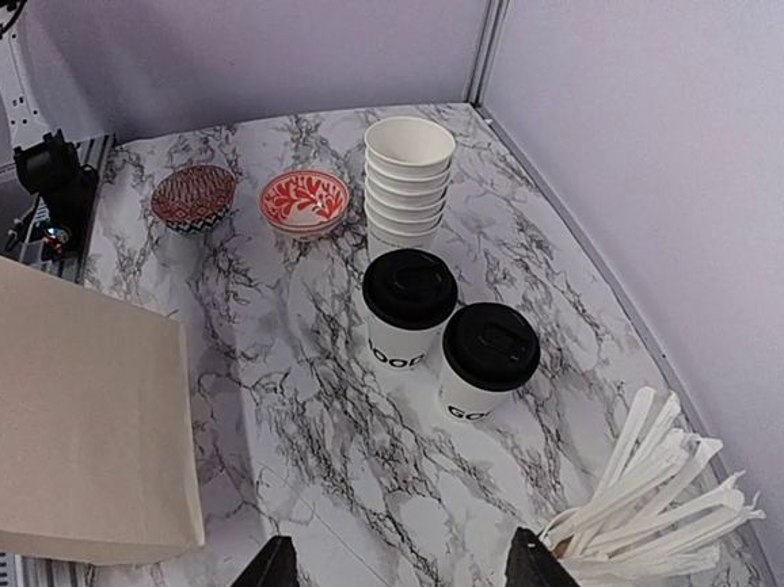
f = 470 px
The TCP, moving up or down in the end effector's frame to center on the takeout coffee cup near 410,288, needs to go 2.7 inches down.
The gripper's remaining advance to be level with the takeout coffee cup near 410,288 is 13.0 inches.
